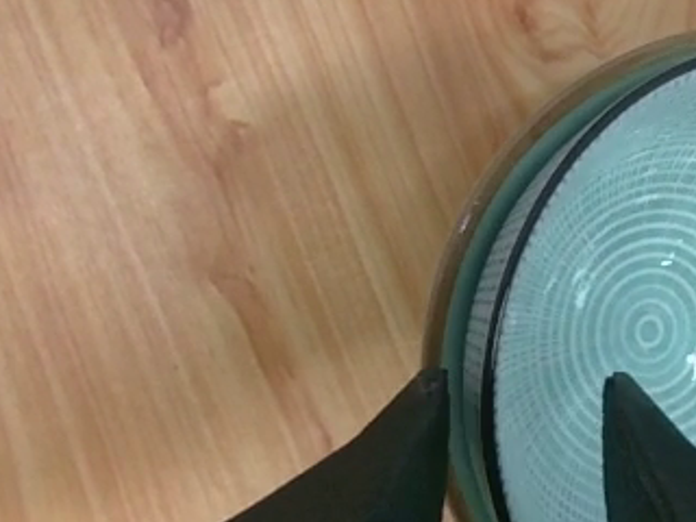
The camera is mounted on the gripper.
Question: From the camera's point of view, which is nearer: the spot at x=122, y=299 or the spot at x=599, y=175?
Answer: the spot at x=599, y=175

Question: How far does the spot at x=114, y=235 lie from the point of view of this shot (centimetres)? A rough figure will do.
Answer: around 21 centimetres

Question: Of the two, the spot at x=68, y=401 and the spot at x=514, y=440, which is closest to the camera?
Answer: the spot at x=514, y=440

